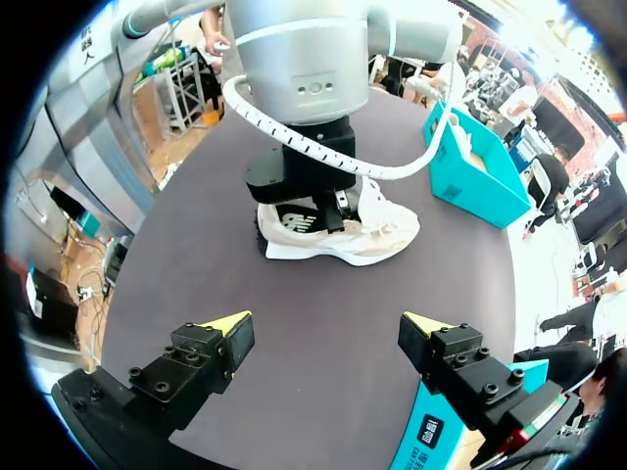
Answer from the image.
proximity winner pixel (476, 135) vs pixel (416, 208): Pixel (416, 208).
pixel (180, 309) depth (from camera): 10.9 inches.
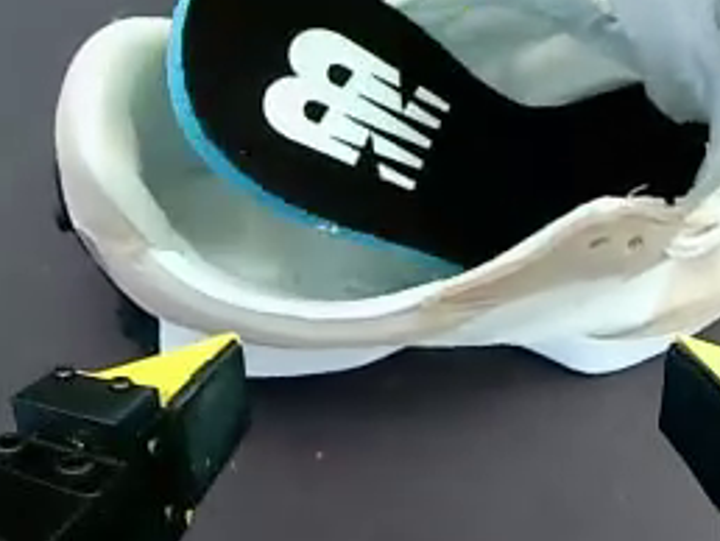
proximity winner pixel (671, 402) vs pixel (85, 338): Pixel (671, 402).
pixel (146, 419) depth (from camera): 3.2 inches.
